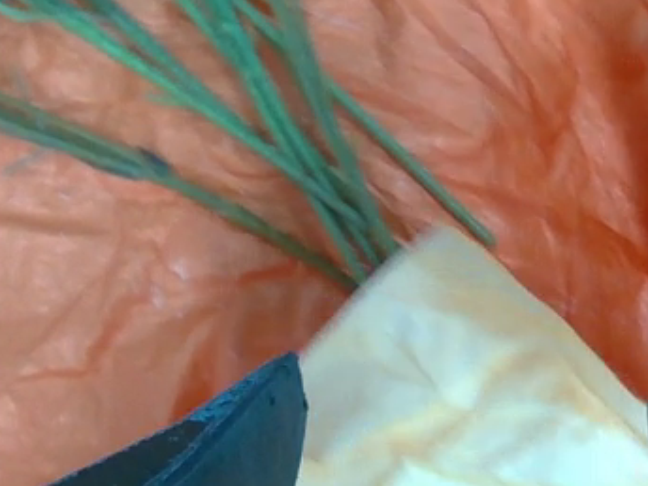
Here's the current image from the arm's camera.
What depth does the camera see point x=74, y=138 at?
A. 120.5 centimetres
B. 17.6 centimetres
C. 63.5 centimetres
D. 33.4 centimetres

D

Who's closer to the camera, point x=379, y=319 or point x=106, y=370?
A. point x=379, y=319
B. point x=106, y=370

A

Is point x=98, y=100 farther from the camera than point x=407, y=422?
A. No
B. Yes

B

Say whether point x=577, y=387 sits closer to the lens than point x=283, y=151 does.
A. No
B. Yes

B

how far is point x=379, y=319 from point x=407, y=422 in real life
A. 1.8 centimetres
B. 3.3 centimetres
C. 0.9 centimetres

B

